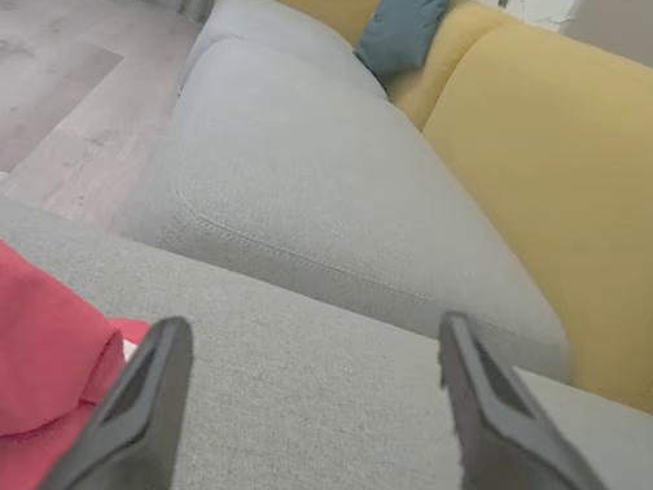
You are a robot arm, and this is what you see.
What's the camera depth reading for pixel (137,20)? 2988 mm
Would pixel (492,30) be more than 3000 mm from the camera in this shot? True or false? False
Find the depth of pixel (452,169). 1454 mm
For this image, determine the depth of pixel (378,284). 705 mm
